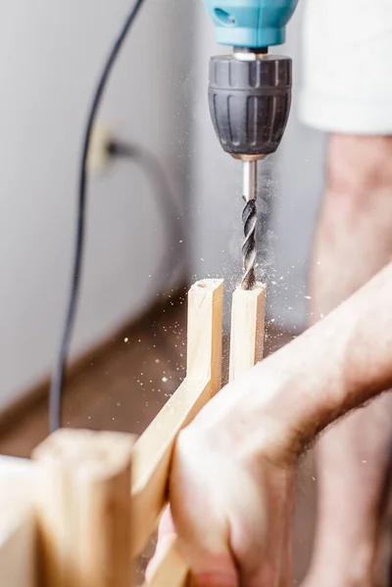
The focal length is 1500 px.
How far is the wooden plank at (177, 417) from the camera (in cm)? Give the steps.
Opposite edges: (222, 286), (132, 544)
Real size: about 14.8 cm
Size in pixels = sqrt((222 - 132)^2 + (544 - 286)^2) = 273 px
Depth = focal length * real size / size in pixels = 1500 * 14.8 / 273 = 81.3 cm
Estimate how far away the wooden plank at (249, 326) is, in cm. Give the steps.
Opposite edges: (238, 286), (235, 379)
Real size: about 5.3 cm
Size in pixels = sqrt((238 - 235)^2 + (379 - 286)^2) = 93 px
Depth = focal length * real size / size in pixels = 1500 * 5.3 / 93 = 85.5 cm
